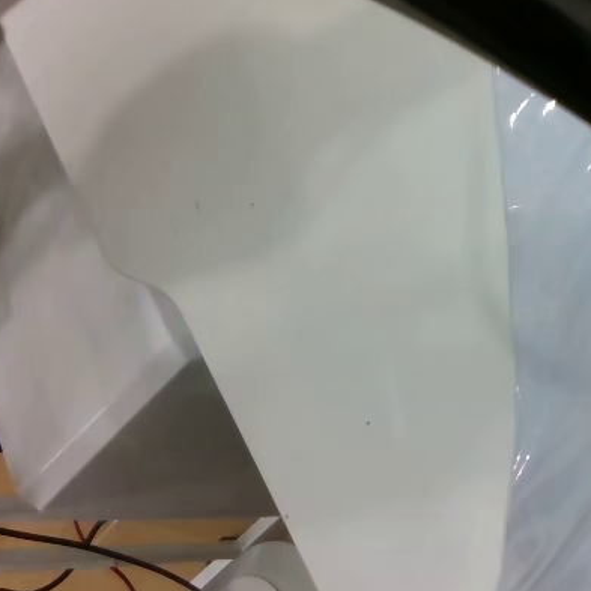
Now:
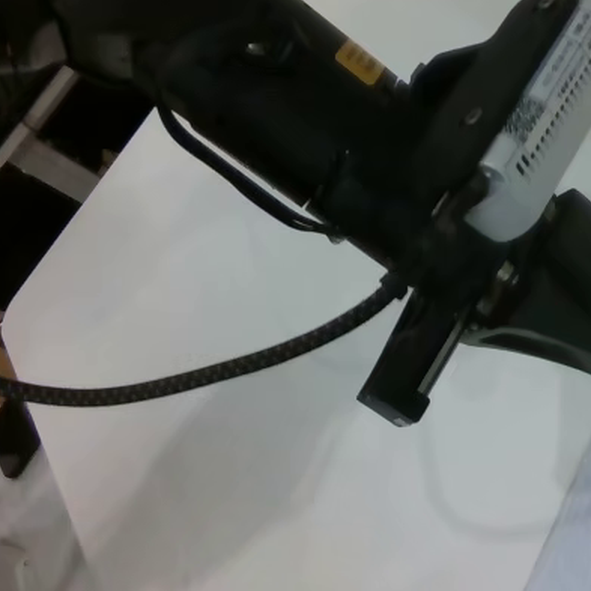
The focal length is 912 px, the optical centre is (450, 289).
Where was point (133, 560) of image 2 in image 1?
[127, 182]
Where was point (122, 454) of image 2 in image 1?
[106, 55]
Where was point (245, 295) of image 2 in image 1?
out of view
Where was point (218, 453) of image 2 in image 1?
[235, 64]
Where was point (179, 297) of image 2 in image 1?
out of view
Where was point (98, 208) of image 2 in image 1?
out of view
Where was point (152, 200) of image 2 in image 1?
out of view
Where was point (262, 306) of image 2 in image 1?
out of view
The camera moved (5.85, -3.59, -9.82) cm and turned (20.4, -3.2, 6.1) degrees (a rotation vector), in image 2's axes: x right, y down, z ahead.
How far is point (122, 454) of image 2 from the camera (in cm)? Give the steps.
Same point in image 1: (106, 55)
Lens distortion: small
With the camera's turn undone = (106, 55) rotated by (-20.4, 3.2, -6.1) degrees = (164, 419)
Shift in x = 164 - 122 = 42 px
Pixels from centre = 164 - 450 = -286 px
Depth = (focal length * move right - pixels from centre * move ahead) / shift = (912 * 5.85 - (-286) * (-9.82)) / 42 = (5335.2 - 2808.52) / 42 = 2526.68 / 42 = 60.2 cm
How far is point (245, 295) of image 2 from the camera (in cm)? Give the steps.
Same point in image 1: out of view, so can't triangulate
Depth by eye ~ 60.0 cm
